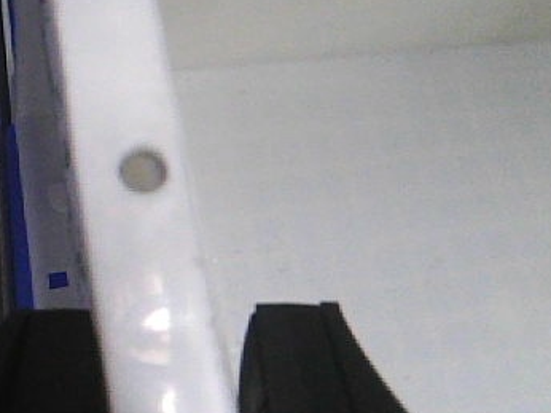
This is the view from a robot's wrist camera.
1. How much is the distance from the spot at column 126, row 70 to the spot at column 255, row 324, in millimeters?
roughly 36 millimeters
2. How much is the distance from the spot at column 218, row 402 to the spot at column 136, row 372, in millimeters?
roughly 10 millimeters
3. How much is the distance from the spot at column 319, row 329 to the spot at column 125, row 276, in millimeters?
roughly 27 millimeters
4. i need the depth for the spot at column 171, row 372
Use millimeters.
The spot at column 171, row 372 sits about 89 millimeters away.
5. What's the depth to the spot at column 125, row 276, in millimeters?
89 millimeters, roughly.
6. Give the depth of the spot at column 319, row 329 relative to the camera. Use millimeters.
Roughly 102 millimeters.
7. Say whether the spot at column 255, row 324 is located less than 40 millimeters from the camera that shot this. True or false?
False
